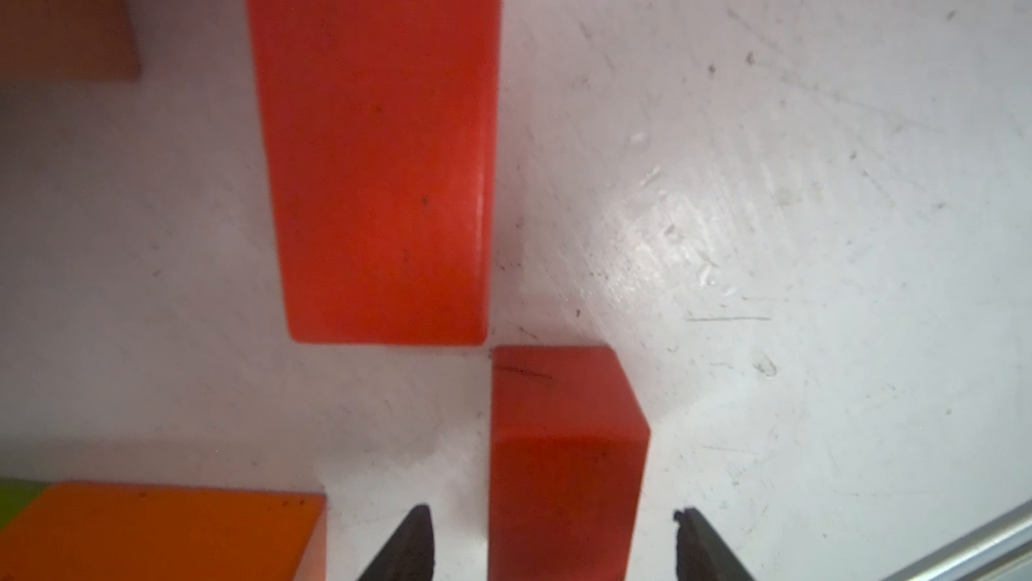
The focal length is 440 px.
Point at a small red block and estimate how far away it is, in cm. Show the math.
Pixel: (562, 442)
Edges: (489, 503), (638, 506)
Apparent size = sqrt((638 - 489)^2 + (506 - 503)^2) = 149 px
Real size ≈ 2.9 cm
Distance = focal length * real size / apparent size = 440 * 2.9 / 149 = 8.6 cm
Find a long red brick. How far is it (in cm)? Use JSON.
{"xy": [380, 119], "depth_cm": 5.7}
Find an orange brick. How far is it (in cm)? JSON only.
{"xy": [120, 572], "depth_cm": 8.8}
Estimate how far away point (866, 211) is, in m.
0.10
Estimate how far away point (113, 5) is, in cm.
7.1
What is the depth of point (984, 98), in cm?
9.7
